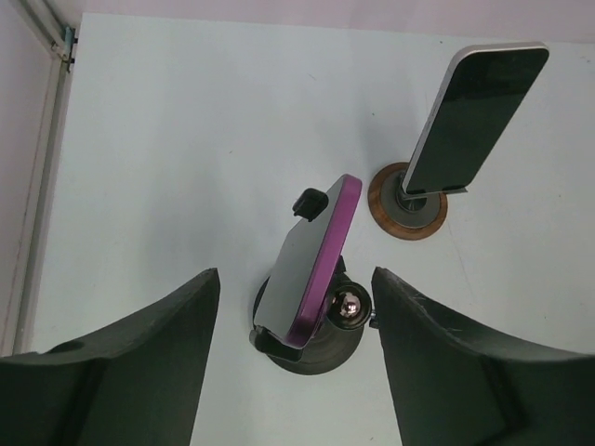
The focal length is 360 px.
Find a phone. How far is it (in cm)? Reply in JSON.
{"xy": [488, 79], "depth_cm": 25.5}
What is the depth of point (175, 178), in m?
0.394
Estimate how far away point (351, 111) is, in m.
0.444
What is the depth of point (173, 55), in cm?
43.5
